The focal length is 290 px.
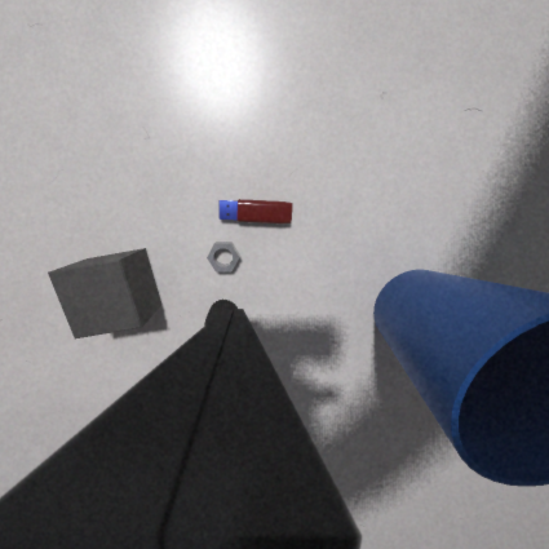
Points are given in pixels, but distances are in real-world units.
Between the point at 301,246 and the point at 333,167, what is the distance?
0.180 feet

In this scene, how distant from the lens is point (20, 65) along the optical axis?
169 mm

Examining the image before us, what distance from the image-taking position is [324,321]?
222mm

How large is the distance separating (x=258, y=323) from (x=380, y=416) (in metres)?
0.14

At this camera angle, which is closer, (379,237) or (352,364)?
(379,237)

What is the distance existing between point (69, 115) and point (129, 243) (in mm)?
82

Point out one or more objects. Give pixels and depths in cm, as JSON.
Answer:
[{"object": "cube", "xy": [107, 293], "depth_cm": 16.2}, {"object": "nut", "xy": [224, 265], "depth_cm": 20.1}, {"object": "cup", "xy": [525, 388], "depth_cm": 16.4}, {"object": "USB stick", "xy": [256, 211], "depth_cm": 18.9}]

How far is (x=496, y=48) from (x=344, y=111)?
0.09 meters

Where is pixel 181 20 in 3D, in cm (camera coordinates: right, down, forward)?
(-5.3, -14.3, 17.1)

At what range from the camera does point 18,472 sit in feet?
0.78

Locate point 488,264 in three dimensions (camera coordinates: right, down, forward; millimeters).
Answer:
(156, -6, 221)

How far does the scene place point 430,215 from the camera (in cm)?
20.9

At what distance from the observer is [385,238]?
21.0cm

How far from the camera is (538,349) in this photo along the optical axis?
0.540ft

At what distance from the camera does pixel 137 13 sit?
169 mm

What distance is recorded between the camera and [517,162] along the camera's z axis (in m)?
0.20
